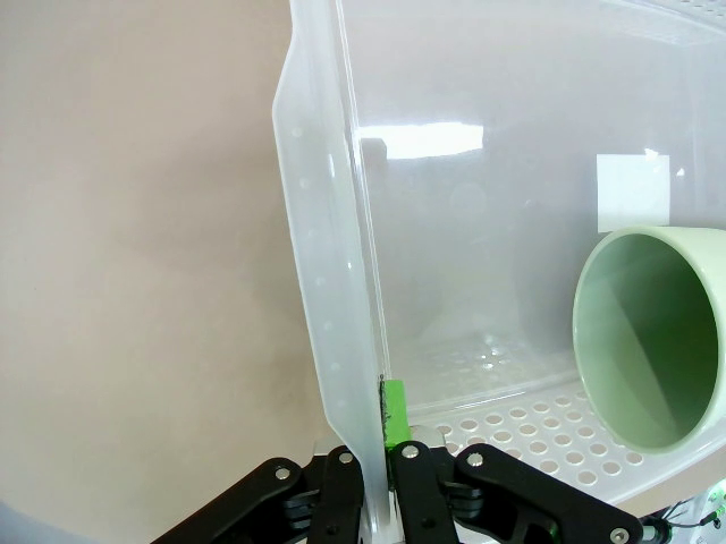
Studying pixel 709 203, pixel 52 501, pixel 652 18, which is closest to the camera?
pixel 652 18

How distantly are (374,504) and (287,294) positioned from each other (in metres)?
0.111

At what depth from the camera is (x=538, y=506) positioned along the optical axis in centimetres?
7.4

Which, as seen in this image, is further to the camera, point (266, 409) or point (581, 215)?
point (266, 409)

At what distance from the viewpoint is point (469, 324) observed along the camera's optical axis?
0.195 m

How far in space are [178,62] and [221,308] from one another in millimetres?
120

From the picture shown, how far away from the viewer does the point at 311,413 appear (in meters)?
0.205

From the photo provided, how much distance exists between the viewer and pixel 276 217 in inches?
7.00

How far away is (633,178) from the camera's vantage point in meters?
0.178

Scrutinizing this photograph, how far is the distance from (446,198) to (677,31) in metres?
0.182

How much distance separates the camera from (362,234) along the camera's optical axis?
0.588 ft

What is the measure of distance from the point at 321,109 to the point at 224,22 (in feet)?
0.397

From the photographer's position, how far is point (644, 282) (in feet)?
0.559

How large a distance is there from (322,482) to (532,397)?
0.144m

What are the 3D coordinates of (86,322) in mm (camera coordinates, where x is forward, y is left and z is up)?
(193, 154, -25)

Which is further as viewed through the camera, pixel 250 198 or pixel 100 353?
pixel 100 353

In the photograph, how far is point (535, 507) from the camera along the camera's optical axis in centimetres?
7.5

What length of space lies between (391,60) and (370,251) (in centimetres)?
8.5

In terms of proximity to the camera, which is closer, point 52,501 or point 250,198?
point 250,198

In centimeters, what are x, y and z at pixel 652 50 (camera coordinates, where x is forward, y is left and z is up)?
(15.8, -15.8, 12.4)

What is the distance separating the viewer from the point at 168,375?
0.201 m

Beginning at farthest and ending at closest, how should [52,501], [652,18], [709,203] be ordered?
[52,501]
[709,203]
[652,18]

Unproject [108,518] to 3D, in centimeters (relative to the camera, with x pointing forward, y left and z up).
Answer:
(24.0, 20.0, -19.0)
